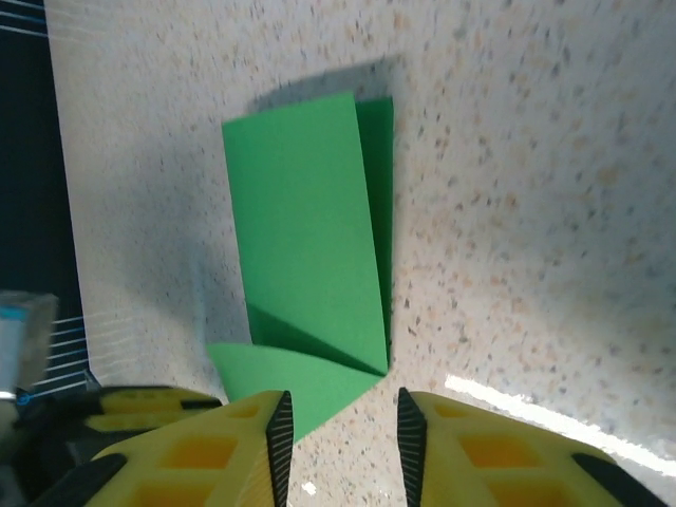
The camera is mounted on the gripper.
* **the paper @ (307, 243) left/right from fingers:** left 1.5 centimeters
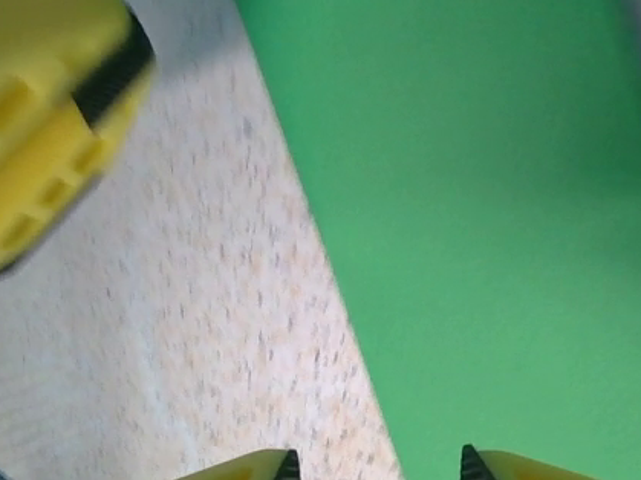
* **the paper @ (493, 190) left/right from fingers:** right 2.7 centimeters
